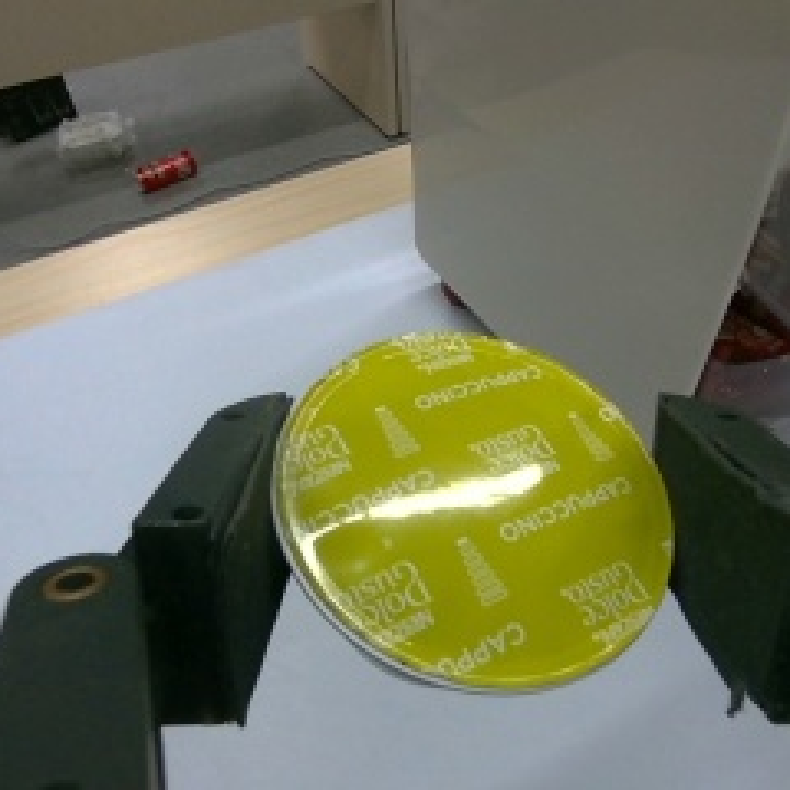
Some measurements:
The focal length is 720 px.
Question: open gripper how much for the round coffee capsule @ (x=475, y=515)? Round it. Reply in plain English.
Answer: I'd say 2 inches.

Question: Estimate depth: the round coffee capsule @ (x=475, y=515). Round it. Reply in plain English.
Answer: Roughly 3 inches from the viewpoint.

